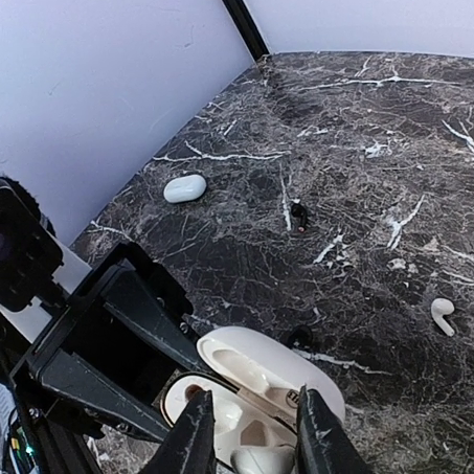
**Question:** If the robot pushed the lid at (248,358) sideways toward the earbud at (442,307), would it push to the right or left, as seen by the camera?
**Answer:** right

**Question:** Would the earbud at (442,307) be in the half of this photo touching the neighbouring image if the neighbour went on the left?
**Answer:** no

